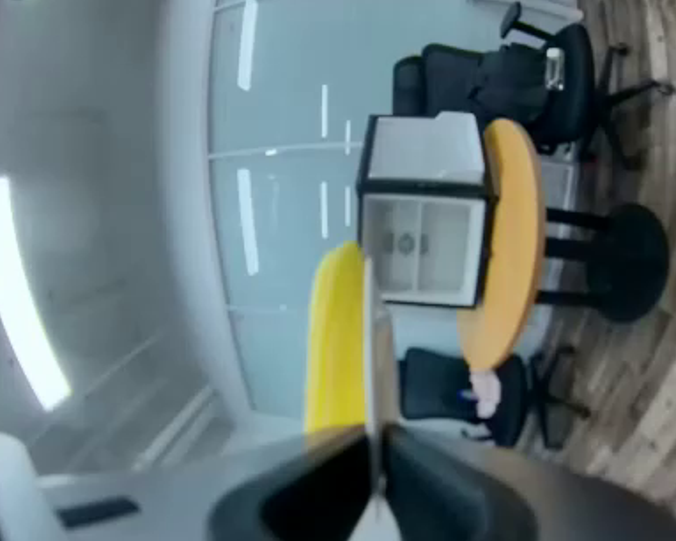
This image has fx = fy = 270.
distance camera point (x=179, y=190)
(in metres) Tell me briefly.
About 1.83 meters.
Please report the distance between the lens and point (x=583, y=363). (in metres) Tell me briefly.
Around 0.97 meters.
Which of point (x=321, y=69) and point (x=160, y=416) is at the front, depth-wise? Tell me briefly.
Closer: point (x=321, y=69)
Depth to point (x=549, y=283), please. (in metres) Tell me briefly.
It's roughly 1.32 meters from the lens.
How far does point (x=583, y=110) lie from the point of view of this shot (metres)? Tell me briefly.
Approximately 0.66 meters.
